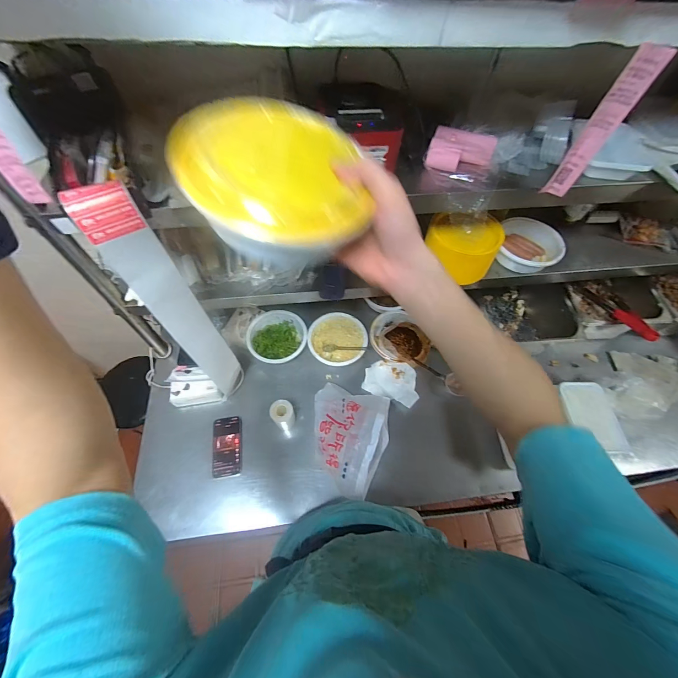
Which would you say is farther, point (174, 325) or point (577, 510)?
point (174, 325)

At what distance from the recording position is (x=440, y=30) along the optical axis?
0.367m

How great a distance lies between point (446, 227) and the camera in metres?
0.707

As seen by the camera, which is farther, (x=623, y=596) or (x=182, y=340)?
(x=182, y=340)

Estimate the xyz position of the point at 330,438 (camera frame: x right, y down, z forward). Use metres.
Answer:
(-0.020, 0.230, 0.716)

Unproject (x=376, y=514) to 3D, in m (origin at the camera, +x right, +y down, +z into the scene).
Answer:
(0.066, 0.306, 0.543)

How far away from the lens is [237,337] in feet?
2.875

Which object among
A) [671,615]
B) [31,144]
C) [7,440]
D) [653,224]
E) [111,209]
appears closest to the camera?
[671,615]

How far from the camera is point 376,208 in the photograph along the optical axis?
0.277 m

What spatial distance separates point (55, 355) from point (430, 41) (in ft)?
1.672

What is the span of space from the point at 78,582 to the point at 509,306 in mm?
1150

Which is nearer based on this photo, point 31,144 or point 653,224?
point 31,144

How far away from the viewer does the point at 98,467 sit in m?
0.269

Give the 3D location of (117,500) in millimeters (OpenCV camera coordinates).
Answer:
(-187, 136, 261)

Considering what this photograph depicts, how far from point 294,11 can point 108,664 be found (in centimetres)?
58.6

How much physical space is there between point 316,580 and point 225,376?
585mm

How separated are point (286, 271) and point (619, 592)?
0.716 meters

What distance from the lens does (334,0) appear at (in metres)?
0.336

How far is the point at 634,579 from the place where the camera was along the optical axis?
21.0 cm

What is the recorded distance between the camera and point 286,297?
0.766 meters

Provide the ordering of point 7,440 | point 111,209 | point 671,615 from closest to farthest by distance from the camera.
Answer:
point 671,615
point 7,440
point 111,209

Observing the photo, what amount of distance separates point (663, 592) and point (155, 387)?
3.212 ft

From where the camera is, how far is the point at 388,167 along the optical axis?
516mm
